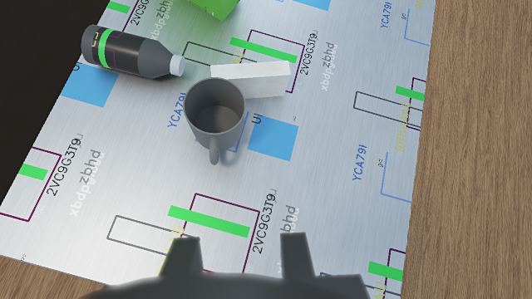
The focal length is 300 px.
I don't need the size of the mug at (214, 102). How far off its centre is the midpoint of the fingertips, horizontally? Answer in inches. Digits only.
6.7
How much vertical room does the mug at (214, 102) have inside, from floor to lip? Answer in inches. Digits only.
3.1
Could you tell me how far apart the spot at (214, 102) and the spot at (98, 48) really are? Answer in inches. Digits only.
6.9
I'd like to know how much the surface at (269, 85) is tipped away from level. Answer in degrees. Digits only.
90
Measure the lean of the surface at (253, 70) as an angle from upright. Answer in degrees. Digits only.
90
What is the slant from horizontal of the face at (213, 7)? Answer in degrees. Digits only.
90
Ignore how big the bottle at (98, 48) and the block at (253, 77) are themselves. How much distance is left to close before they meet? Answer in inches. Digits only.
1.9
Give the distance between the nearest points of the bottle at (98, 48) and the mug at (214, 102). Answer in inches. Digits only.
2.2
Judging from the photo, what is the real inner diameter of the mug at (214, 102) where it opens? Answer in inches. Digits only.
3.0
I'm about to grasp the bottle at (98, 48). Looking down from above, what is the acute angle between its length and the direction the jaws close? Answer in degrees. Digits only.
15
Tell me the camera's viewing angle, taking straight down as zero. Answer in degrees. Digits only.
17
